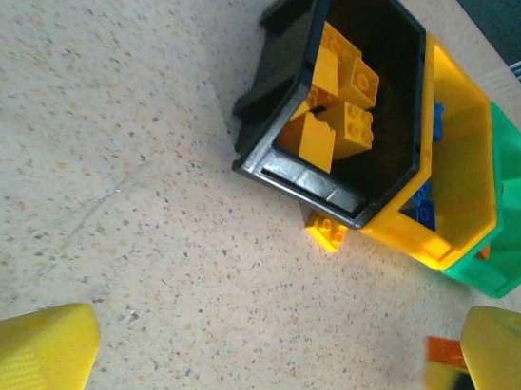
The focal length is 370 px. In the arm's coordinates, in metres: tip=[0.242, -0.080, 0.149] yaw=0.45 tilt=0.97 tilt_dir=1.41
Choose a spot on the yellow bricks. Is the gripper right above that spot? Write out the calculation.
Yellow bricks: pixel (340, 107)
Going straight down, the gripper lands at: (113, 304)
Error right in the picture ≈ 0.145 m
Error up in the picture ≈ 0.148 m
Picture right, in the arm's axes = (cos(yaw), sin(yaw)) = (cos(0.45), sin(0.45)) = (0.900, 0.435)
Picture up, in the arm's axes = (-sin(yaw), cos(yaw)) = (-0.435, 0.900)
Move = error right * picture right + error up * picture up = 0.145 * (0.900, 0.435) + 0.148 * (-0.435, 0.900) = (0.066, 0.196) m
Goal = tip + move = (0.242, -0.080) + (0.066, 0.196) = (0.308, 0.116) m
Length of the move = sqrt(0.066^2 + 0.196^2) = 0.207 m
Lined up (within 0.02 m)? 0.207 >= 0.02, so no
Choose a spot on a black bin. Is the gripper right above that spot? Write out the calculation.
Black bin: pixel (298, 177)
Going straight down, the gripper lands at: (113, 304)
Error right in the picture ≈ 0.100 m
Error up in the picture ≈ 0.082 m
Picture right, in the arm's axes = (cos(yaw), sin(yaw)) = (cos(0.45), sin(0.45)) = (0.900, 0.435)
Picture up, in the arm's axes = (-sin(yaw), cos(yaw)) = (-0.435, 0.900)
Move = error right * picture right + error up * picture up = 0.100 * (0.900, 0.435) + 0.082 * (-0.435, 0.900) = (0.054, 0.117) m
Goal = tip + move = (0.242, -0.080) + (0.054, 0.117) = (0.296, 0.037) m
Length of the move = sqrt(0.054^2 + 0.117^2) = 0.129 m
Lined up (within 0.02 m)? 0.129 >= 0.02, so no
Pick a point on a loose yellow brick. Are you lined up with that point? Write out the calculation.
Loose yellow brick: pixel (329, 230)
Going straight down, the gripper lands at: (113, 304)
Error right in the picture ≈ 0.153 m
Error up in the picture ≈ 0.055 m
Picture right, in the arm's axes = (cos(yaw), sin(yaw)) = (cos(0.45), sin(0.45)) = (0.900, 0.435)
Picture up, in the arm's axes = (-sin(yaw), cos(yaw)) = (-0.435, 0.900)
Move = error right * picture right + error up * picture up = 0.153 * (0.900, 0.435) + 0.055 * (-0.435, 0.900) = (0.114, 0.116) m
Goal = tip + move = (0.242, -0.080) + (0.114, 0.116) = (0.356, 0.036) m
Length of the move = sqrt(0.114^2 + 0.116^2) = 0.163 m
Lined up (within 0.02 m)? 0.163 >= 0.02, so no
